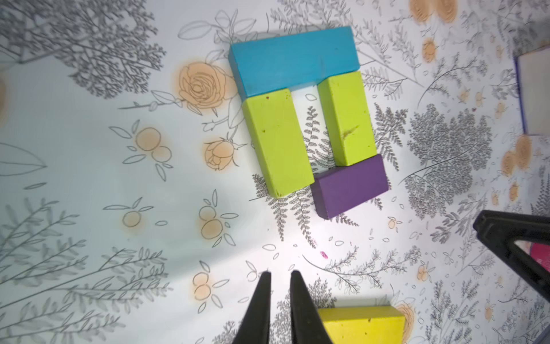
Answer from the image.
I can touch the light blue block at x=276, y=63 with my fingertips by moving 0 centimetres to the left, 9 centimetres up and 7 centimetres forward.
To line the gripper up with the long yellow block at x=268, y=110, it should move 1 centimetre to the left and 7 centimetres up.
To center the purple block at x=344, y=187 on the tool axis, the gripper moves 5 centimetres to the right and 2 centimetres up.
